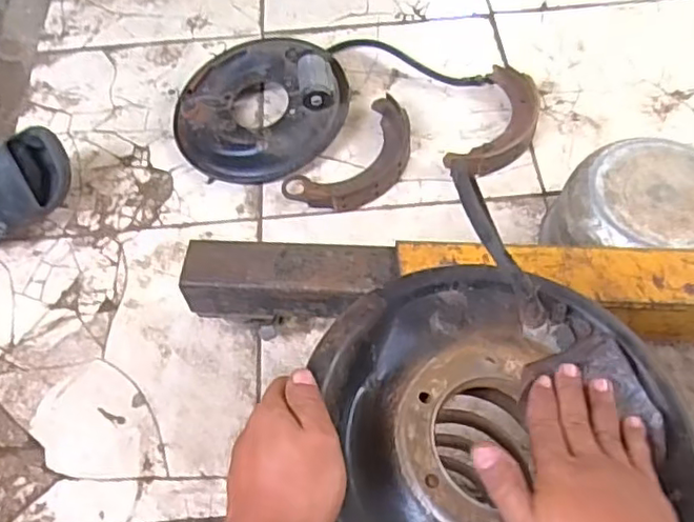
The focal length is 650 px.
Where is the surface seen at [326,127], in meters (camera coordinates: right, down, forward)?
(-0.030, -0.196, 0.962)

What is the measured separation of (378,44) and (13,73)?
619 millimetres

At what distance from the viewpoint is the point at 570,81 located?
102.4cm

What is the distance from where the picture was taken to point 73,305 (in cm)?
87.4

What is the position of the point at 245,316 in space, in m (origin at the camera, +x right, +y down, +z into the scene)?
(-0.113, 0.061, 0.726)

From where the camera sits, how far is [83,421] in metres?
0.783

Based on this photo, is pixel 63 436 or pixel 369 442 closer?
pixel 369 442

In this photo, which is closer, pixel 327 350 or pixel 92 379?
pixel 327 350

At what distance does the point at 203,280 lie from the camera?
27.03 inches

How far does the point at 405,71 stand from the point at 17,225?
0.625 m

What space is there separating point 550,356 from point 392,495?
0.497ft

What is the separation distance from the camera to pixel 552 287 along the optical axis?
1.640ft

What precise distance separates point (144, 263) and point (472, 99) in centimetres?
55.1

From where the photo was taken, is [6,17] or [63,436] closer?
[63,436]

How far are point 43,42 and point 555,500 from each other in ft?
3.690

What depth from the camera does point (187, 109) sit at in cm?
99.8

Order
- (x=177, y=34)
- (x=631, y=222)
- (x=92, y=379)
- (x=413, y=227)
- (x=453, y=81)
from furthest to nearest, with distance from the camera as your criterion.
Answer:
(x=177, y=34)
(x=453, y=81)
(x=413, y=227)
(x=92, y=379)
(x=631, y=222)

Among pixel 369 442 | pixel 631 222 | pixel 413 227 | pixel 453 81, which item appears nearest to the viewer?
pixel 369 442

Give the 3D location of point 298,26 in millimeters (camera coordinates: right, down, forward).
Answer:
(-85, -406, 1134)

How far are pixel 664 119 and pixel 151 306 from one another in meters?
0.784

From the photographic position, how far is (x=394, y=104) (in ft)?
3.193

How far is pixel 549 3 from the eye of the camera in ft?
3.689

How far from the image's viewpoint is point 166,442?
30.07 inches
